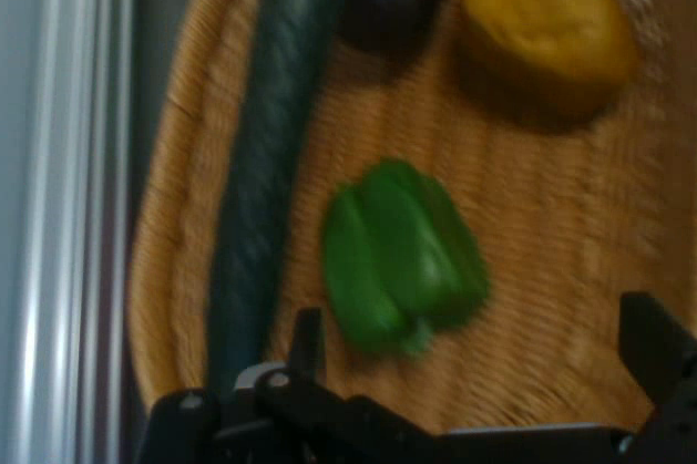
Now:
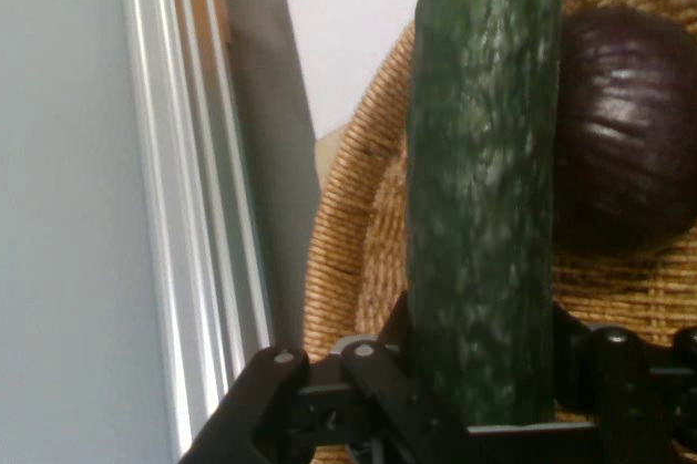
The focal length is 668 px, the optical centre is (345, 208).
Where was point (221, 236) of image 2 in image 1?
[102, 36]
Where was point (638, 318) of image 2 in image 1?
[381, 101]
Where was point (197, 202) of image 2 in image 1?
[88, 4]
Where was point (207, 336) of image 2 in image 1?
[77, 103]
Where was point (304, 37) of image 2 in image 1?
out of view
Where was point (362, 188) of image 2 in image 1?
out of view
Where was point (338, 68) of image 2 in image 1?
out of view
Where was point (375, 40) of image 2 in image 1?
out of view
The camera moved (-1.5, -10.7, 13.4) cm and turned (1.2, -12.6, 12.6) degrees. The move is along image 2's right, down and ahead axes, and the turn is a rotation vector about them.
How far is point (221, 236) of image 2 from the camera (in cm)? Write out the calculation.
Match in image 1: (102, 36)
Lens distortion: small
Corrected for the turn = (102, 36) rotated by (-1.2, 12.6, -12.6) degrees = (230, 98)
Disparity in y = 98 − 236 = -138 px
Pixels from centre = 98 − 208 = -110 px
Depth = (focal length × move down − pixels from centre × move ahead) / disparity = (668 × (-10.7) − (-110) × 13.4) / (-138) = (-7147.6 − (-1474)) / (-138) = -5673.6 / (-138) = 41.1 cm
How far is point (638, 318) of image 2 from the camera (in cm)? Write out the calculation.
Match in image 1: (381, 101)
Lens distortion: small
Corrected for the turn = (381, 101) rotated by (-1.2, 12.6, -12.6) degrees = (507, 90)
Disparity in y = 90 − 318 = -228 px
Pixels from centre = 90 − 208 = -118 px
Depth = (focal length × move down − pixels from centre × move ahead) / disparity = (668 × (-10.7) − (-118) × 13.4) / (-228) = (-7147.6 − (-1581.2)) / (-228) = -5566.4 / (-228) = 24.4 cm
